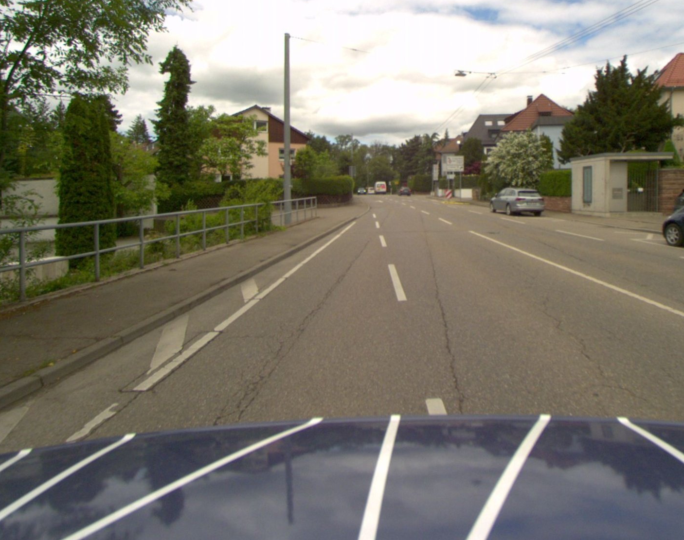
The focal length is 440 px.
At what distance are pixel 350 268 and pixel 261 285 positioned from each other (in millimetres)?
1995

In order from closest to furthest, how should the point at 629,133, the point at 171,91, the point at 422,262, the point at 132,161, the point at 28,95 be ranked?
the point at 28,95 → the point at 422,262 → the point at 132,161 → the point at 629,133 → the point at 171,91

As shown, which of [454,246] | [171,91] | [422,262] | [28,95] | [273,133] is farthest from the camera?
[273,133]

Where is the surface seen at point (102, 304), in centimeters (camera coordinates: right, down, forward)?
(-340, 44, 711)

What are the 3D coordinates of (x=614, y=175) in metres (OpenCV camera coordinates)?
(12.95, -4.36, 19.09)

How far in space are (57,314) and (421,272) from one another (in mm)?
5777

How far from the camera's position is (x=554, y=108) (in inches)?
1812

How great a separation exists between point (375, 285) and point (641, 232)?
39.5 feet

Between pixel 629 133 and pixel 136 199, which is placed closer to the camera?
pixel 136 199

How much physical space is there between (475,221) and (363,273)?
477 inches

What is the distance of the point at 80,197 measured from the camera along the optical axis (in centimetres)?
1596

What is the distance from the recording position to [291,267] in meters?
10.3

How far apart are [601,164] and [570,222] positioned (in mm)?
3403

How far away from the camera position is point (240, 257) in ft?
36.3

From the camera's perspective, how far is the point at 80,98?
660 centimetres

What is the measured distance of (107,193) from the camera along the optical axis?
16326 mm

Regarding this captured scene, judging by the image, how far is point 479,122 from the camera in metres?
64.3

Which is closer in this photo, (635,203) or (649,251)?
(649,251)

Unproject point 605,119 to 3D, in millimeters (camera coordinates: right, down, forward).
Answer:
(16967, -9503, 25382)

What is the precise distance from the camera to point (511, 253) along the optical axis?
408 inches

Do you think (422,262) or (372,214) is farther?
(372,214)

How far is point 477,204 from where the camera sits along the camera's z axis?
34.6 metres

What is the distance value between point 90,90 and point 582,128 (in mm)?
30421
